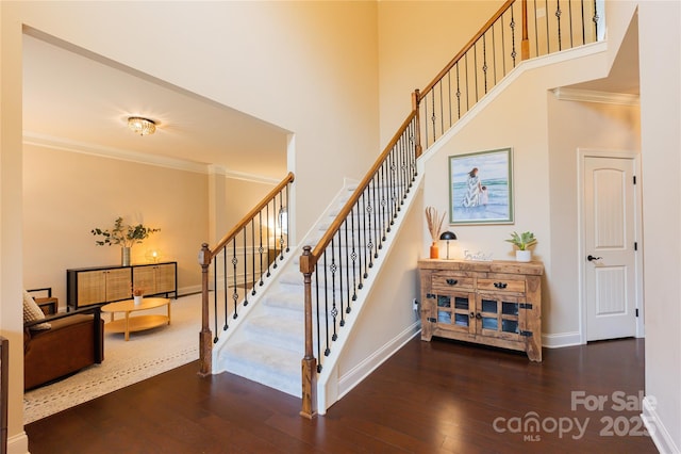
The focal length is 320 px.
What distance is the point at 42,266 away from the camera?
194 inches

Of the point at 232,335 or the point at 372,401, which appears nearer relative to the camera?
the point at 372,401

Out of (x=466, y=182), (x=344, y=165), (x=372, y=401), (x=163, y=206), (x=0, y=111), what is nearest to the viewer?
(x=0, y=111)

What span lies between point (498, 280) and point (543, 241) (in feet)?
2.36

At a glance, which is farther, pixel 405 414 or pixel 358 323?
pixel 358 323

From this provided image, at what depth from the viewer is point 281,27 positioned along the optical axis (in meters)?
3.91

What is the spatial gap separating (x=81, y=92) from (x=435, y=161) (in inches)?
162

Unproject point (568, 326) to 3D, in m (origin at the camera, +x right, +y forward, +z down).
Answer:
(2.44, 3.38, 1.06)

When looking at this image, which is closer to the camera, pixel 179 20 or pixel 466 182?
pixel 179 20

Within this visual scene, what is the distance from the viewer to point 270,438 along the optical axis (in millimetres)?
1960

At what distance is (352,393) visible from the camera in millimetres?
2445

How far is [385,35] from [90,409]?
265 inches

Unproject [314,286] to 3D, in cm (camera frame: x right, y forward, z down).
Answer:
(-27, 323, 60)

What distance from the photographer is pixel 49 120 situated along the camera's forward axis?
429cm

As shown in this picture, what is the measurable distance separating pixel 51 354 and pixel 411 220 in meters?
3.63

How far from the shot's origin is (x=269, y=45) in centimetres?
375

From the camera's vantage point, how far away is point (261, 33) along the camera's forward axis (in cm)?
365

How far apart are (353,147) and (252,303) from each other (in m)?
3.07

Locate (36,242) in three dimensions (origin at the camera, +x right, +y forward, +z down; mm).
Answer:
(-4698, 4883, 239)

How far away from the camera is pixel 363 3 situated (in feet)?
18.6

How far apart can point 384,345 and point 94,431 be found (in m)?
2.29

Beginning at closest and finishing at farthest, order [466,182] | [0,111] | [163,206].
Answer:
[0,111] → [466,182] → [163,206]

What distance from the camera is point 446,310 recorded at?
3463 millimetres
